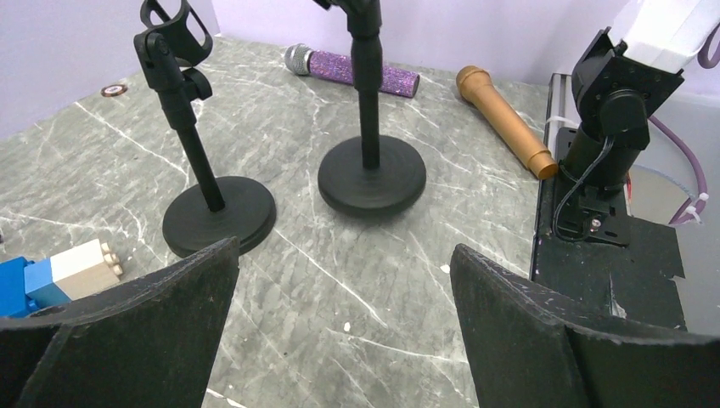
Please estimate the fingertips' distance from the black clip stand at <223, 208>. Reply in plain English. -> The separation between the fingertips and the black clip stand at <223, 208> measures 26.4 cm.
